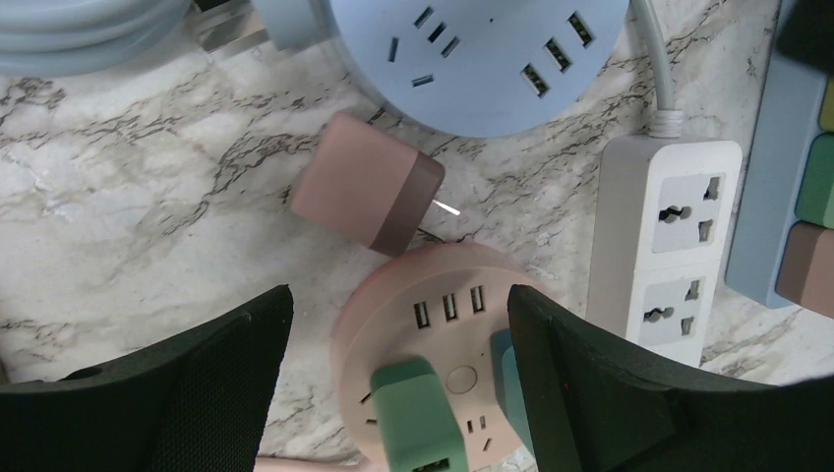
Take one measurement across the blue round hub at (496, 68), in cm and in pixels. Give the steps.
True span ≈ 9.2 cm
Edges: (348, 68), (601, 68)
Apparent span = 601 − 348 = 253 px
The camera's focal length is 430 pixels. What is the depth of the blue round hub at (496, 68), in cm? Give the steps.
Depth = focal length × true span ÷ apparent span = 430 × 9.2 ÷ 253 = 15.6 cm
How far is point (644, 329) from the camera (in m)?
0.202
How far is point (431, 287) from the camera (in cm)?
16.8
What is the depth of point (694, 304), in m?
0.205
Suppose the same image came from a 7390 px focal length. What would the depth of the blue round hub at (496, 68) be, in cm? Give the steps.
Depth = focal length × true span ÷ apparent span = 7390 × 9.2 ÷ 253 = 268.7 cm
